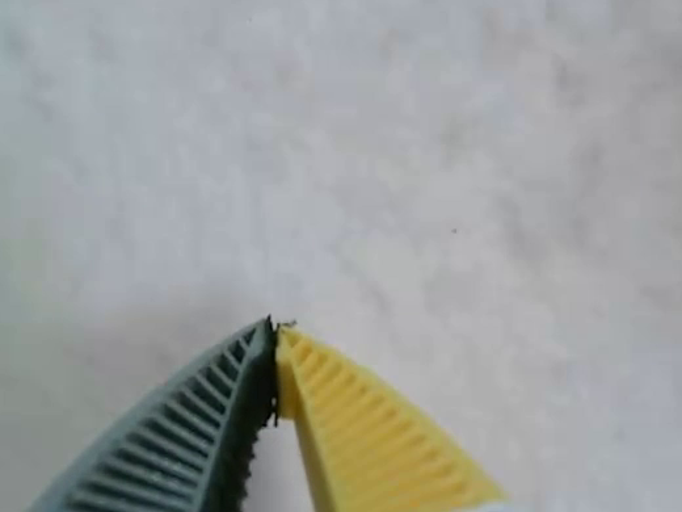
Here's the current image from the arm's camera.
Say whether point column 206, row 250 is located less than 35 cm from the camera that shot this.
yep

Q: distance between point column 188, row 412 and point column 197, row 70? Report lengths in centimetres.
approximately 9.9 cm

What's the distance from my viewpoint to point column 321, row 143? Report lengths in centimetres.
approximately 15.4 cm

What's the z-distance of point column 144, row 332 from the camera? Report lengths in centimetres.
approximately 14.7 cm

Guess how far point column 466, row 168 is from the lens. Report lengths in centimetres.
approximately 15.2 cm

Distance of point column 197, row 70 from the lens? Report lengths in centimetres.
approximately 15.8 cm

